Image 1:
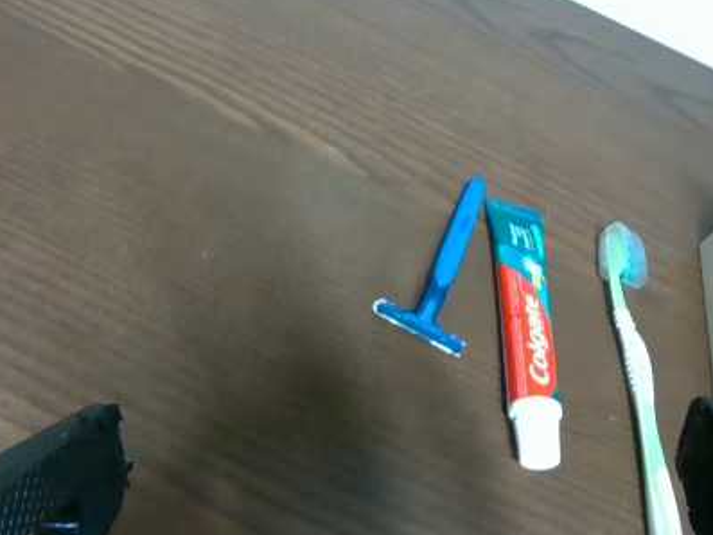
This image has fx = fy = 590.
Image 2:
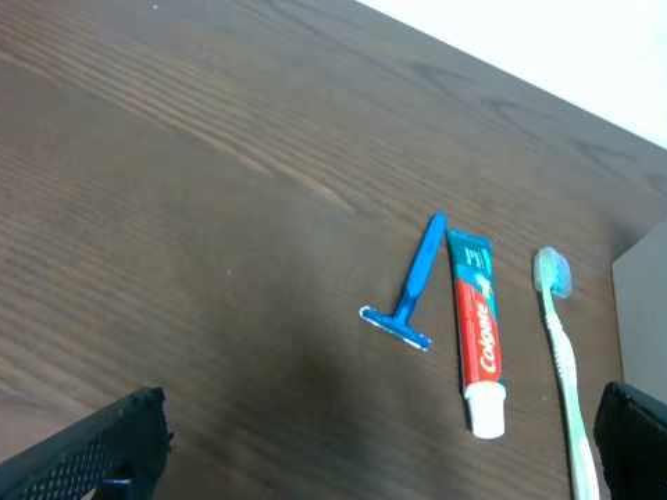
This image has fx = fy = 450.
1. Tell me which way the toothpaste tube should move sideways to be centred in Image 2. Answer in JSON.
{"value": "left"}
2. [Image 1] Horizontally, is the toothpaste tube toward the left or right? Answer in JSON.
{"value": "right"}
